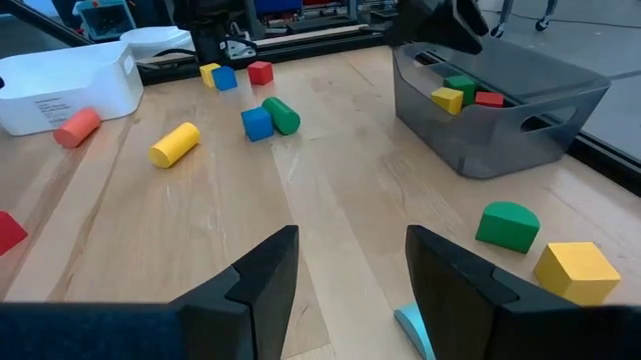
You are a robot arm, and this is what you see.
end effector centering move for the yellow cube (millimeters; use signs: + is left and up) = (-150, -68)
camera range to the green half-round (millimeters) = 244
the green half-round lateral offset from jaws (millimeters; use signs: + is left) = -131
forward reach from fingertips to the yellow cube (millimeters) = 75
